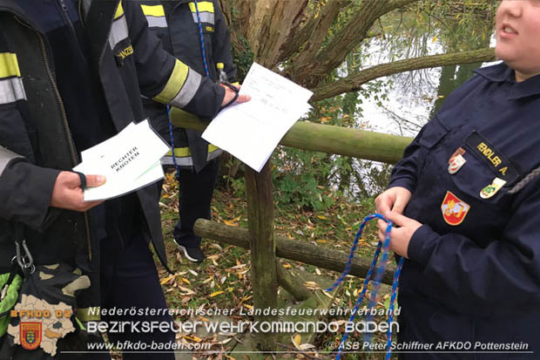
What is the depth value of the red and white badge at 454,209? Around 1.133 meters.
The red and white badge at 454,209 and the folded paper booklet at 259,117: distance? 0.626 meters or so.
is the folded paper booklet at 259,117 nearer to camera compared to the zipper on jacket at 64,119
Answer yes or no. No
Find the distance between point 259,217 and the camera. That's 1.736 meters.
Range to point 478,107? 1.151 meters from the camera.
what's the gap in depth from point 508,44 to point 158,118 1.081 meters more distance.
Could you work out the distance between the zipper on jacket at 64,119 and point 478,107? ~0.942 meters
